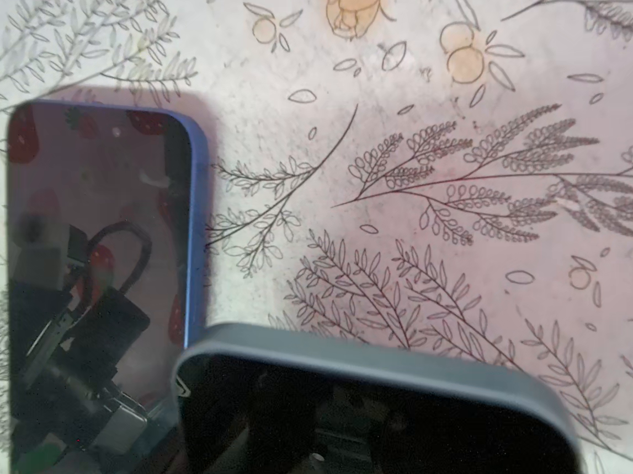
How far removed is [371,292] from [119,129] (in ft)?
0.310

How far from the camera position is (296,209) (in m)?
0.123

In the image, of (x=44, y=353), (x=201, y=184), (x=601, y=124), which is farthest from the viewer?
(x=44, y=353)

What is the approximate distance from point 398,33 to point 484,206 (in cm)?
5.6

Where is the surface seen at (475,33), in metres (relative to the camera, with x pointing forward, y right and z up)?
(0.101, 0.047, 0.056)

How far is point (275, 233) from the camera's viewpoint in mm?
126

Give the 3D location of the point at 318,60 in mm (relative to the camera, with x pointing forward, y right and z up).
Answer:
(115, 1, 52)

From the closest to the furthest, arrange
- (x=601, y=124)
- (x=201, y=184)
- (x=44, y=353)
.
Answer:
(x=601, y=124)
(x=201, y=184)
(x=44, y=353)

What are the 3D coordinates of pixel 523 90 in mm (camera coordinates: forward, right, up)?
(100, 60, 40)

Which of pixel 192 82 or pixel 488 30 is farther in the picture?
pixel 192 82

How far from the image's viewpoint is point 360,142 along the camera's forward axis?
11.5 cm

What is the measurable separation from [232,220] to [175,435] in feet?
0.206

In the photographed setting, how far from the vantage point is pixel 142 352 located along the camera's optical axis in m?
0.136

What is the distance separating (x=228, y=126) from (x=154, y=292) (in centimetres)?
5.7

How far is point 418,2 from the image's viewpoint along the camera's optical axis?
0.342 feet

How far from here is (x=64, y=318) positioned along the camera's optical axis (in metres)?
0.142

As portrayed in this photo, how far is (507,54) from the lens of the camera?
100 mm

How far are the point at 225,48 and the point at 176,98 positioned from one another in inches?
0.92

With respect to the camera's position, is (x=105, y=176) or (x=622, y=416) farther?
(x=105, y=176)

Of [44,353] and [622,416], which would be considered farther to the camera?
[44,353]

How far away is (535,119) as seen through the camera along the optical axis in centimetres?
10.0

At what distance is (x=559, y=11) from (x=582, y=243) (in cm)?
6.3

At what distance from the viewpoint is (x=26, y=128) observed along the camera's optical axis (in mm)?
134
